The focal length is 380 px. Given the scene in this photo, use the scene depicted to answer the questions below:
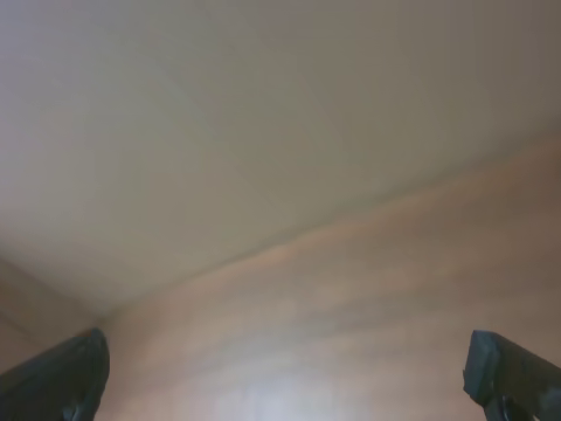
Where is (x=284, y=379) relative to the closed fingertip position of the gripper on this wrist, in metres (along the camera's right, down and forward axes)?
(0.004, 0.213, 0.461)

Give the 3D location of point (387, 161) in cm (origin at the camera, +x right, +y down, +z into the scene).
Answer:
(18.0, -8.1, 63.0)

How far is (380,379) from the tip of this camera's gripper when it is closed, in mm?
428

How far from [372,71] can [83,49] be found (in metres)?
0.422

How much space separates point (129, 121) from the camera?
63.8 centimetres

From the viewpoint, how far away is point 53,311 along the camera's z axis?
100.1 centimetres

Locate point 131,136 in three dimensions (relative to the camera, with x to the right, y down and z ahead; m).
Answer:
(-0.255, -0.128, 0.657)

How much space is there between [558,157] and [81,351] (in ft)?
2.035

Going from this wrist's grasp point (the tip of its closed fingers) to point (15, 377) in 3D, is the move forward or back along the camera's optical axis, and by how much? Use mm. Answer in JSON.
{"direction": "back", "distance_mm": 27}

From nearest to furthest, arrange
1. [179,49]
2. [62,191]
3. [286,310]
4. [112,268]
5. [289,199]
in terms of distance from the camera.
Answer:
[179,49] < [286,310] < [289,199] < [62,191] < [112,268]

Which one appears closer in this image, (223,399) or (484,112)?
(484,112)

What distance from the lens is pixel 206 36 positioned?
1.728 feet

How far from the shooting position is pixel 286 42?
0.518 metres

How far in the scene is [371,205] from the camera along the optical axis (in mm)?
692

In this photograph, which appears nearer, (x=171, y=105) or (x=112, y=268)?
(x=171, y=105)

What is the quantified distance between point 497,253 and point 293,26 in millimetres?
400

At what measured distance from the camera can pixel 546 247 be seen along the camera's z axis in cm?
44.4

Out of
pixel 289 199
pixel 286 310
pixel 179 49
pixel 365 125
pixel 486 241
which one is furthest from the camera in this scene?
pixel 289 199

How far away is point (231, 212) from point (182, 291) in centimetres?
27.5

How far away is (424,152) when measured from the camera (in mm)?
608

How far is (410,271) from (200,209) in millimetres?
420

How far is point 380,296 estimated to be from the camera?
1.797 ft

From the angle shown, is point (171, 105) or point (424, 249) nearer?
point (424, 249)

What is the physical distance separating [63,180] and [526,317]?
791 millimetres

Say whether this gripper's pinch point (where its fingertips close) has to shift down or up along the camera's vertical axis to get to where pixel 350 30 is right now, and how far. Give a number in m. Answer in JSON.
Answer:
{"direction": "up", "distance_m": 0.273}

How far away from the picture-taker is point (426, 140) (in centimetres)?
59.5

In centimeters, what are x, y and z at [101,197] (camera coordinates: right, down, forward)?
(-35.6, -2.7, 76.4)
